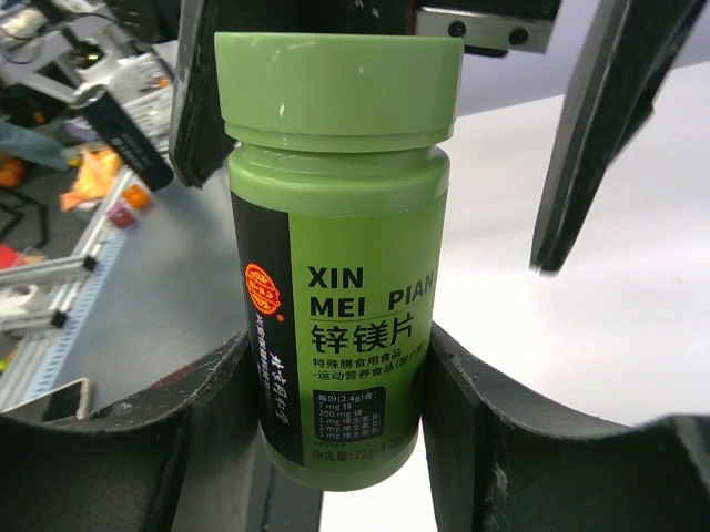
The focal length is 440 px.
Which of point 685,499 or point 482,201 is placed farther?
point 482,201

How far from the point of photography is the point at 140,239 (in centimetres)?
81.8

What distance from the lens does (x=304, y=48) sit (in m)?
0.066

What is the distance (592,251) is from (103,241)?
85.3 cm

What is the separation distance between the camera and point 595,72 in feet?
0.272

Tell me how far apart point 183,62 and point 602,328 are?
1.568 ft

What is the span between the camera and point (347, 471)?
11.6cm

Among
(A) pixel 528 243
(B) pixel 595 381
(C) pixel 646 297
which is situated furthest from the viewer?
(A) pixel 528 243

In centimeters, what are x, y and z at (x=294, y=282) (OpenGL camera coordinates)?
(-1.2, -0.3, -8.9)

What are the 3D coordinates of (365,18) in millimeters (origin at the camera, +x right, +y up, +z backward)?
(4, 83, -143)

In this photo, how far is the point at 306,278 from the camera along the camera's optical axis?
8.8cm

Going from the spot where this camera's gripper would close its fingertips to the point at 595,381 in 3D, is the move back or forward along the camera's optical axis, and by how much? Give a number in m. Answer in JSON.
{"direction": "forward", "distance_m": 0.280}

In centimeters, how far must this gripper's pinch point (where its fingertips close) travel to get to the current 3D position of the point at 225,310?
52.6

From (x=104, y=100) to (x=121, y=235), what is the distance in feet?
0.816

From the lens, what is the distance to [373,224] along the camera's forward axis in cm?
8.2

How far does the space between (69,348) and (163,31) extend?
557 mm

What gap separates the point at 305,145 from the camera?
7.5 cm

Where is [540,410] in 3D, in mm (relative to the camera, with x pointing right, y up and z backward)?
(32, -25, -75)

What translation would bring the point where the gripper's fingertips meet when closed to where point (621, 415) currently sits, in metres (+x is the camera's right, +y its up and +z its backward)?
(0.255, -0.117, -0.256)

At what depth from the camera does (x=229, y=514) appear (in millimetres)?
98

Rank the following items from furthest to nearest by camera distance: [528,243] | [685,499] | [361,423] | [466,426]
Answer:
[528,243] > [361,423] > [466,426] > [685,499]

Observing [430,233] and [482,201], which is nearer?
[430,233]

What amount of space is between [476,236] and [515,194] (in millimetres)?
88

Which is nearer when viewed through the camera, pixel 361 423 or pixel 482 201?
pixel 361 423

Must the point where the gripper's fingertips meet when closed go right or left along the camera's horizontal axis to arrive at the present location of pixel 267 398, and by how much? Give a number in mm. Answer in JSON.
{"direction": "left", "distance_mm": 19}

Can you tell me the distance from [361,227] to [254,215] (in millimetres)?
21

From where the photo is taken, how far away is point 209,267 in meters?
0.707
